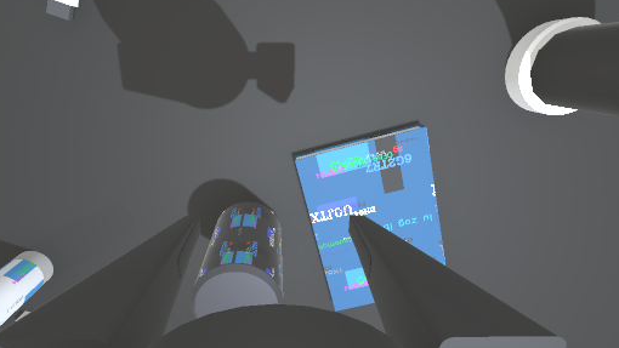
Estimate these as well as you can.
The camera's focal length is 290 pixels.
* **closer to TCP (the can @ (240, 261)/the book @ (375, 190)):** the can
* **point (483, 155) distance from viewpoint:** 31.1 cm
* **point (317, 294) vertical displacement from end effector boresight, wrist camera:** down: 19.6 cm
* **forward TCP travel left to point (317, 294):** 15.8 cm
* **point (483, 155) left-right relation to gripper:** right
